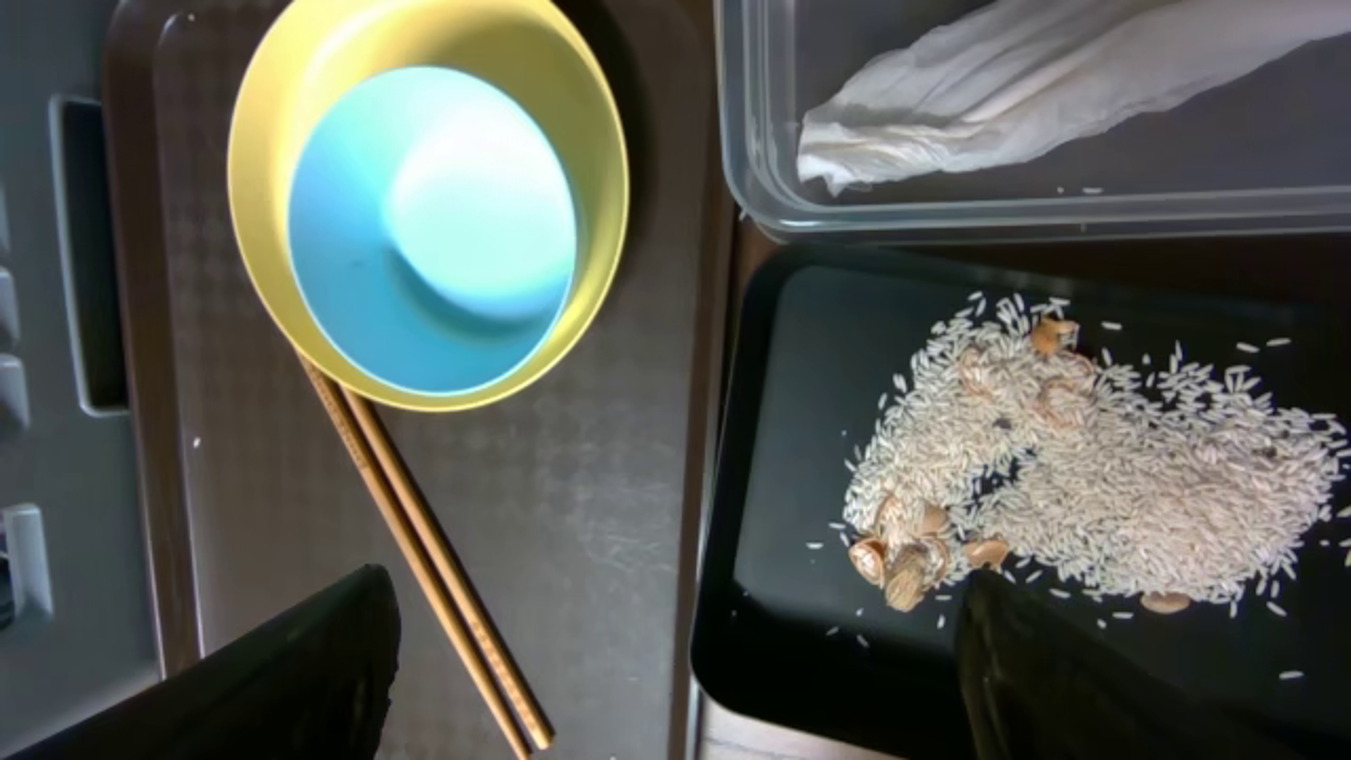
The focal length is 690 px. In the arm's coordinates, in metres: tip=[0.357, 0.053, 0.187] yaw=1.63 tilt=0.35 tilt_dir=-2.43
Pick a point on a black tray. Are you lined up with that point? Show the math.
Black tray: pixel (847, 305)
Going straight down, the gripper lands at: (773, 392)
Error right in the image: about 0.028 m
Error up in the image: about 0.036 m
Image right, in the arm's axes = (cos(yaw), sin(yaw)) = (cos(1.63), sin(1.63)) = (-0.059, 0.998)
Image up, in the arm's axes = (-sin(yaw), cos(yaw)) = (-0.998, -0.059)
Move = error right * image right + error up * image up = 0.028 * (-0.059, 0.998) + 0.036 * (-0.998, -0.059) = (-0.038, 0.026) m
Goal = tip + move = (0.357, 0.053) + (-0.038, 0.026) = (0.319, 0.079) m
Length of the move = sqrt((-0.038)^2 + 0.026^2) = 0.046 m
Lined up (within 0.02 m)? 0.046 >= 0.02, so no
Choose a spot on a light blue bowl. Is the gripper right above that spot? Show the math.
Light blue bowl: pixel (433, 218)
Going straight down, the gripper lands at: (773, 392)
Error right in the image: about -0.150 m
Error up in the image: about 0.072 m
Image right, in the arm's axes = (cos(yaw), sin(yaw)) = (cos(1.63), sin(1.63)) = (-0.059, 0.998)
Image up, in the arm's axes = (-sin(yaw), cos(yaw)) = (-0.998, -0.059)
Move = error right * image right + error up * image up = -0.150 * (-0.059, 0.998) + 0.072 * (-0.998, -0.059) = (-0.063, -0.154) m
Goal = tip + move = (0.357, 0.053) + (-0.063, -0.154) = (0.294, -0.101) m
Length of the move = sqrt((-0.063)^2 + (-0.154)^2) = 0.166 m
Lined up (within 0.02 m)? 0.166 >= 0.02, so no
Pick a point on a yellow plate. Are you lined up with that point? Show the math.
Yellow plate: pixel (334, 41)
Going straight down, the gripper lands at: (773, 392)
Error right in the image: about -0.187 m
Error up in the image: about 0.145 m
Image right, in the arm's axes = (cos(yaw), sin(yaw)) = (cos(1.63), sin(1.63)) = (-0.059, 0.998)
Image up, in the arm's axes = (-sin(yaw), cos(yaw)) = (-0.998, -0.059)
Move = error right * image right + error up * image up = -0.187 * (-0.059, 0.998) + 0.145 * (-0.998, -0.059) = (-0.134, -0.195) m
Goal = tip + move = (0.357, 0.053) + (-0.134, -0.195) = (0.223, -0.142) m
Length of the move = sqrt((-0.134)^2 + (-0.195)^2) = 0.237 m
Lined up (within 0.02 m)? 0.237 >= 0.02, so no
